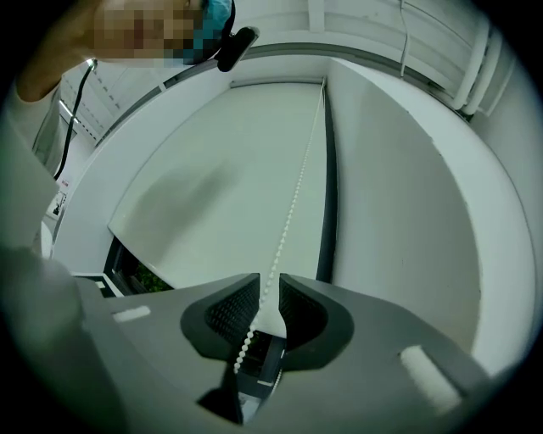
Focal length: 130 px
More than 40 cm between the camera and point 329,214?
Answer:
No
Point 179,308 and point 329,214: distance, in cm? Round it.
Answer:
They're about 28 cm apart.
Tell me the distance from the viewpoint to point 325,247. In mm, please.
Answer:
239 mm or so.
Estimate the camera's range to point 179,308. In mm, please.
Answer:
The depth is 46 mm.
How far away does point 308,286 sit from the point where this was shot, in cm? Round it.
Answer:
Somewhere near 8 cm.
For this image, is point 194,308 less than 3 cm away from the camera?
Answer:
No
